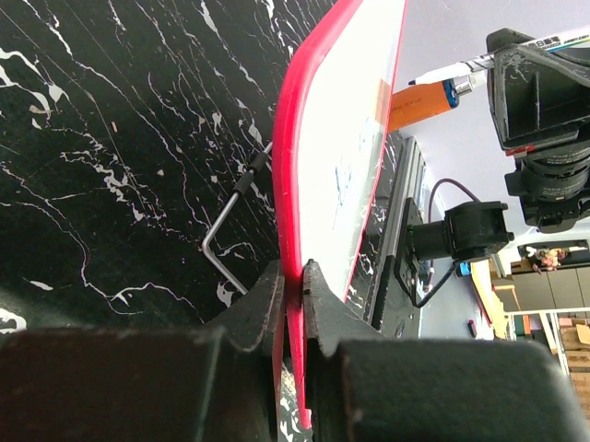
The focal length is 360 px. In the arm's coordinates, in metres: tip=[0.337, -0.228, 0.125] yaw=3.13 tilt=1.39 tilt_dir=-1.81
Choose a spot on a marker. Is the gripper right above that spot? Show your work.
Marker: at (562, 40)
Where the gripper would land: (139, 303)
Error right in the picture: about 0.119 m
Error up in the picture: about 0.161 m
Picture right, in the arm's axes = (cos(yaw), sin(yaw)) = (cos(3.13), sin(3.13)) = (-1.000, 0.012)
Picture up, in the arm's axes = (-sin(yaw), cos(yaw)) = (-0.012, -1.000)
Move = error right * picture right + error up * picture up = 0.119 * (-1.000, 0.012) + 0.161 * (-0.012, -1.000) = (-0.121, -0.160) m
Target = tip + move = (0.337, -0.228) + (-0.121, -0.160) = (0.216, -0.388) m
Distance to move = sqrt((-0.121)^2 + (-0.160)^2) = 0.201 m
Lined up (within 0.02 m)? 0.201 >= 0.02, so no
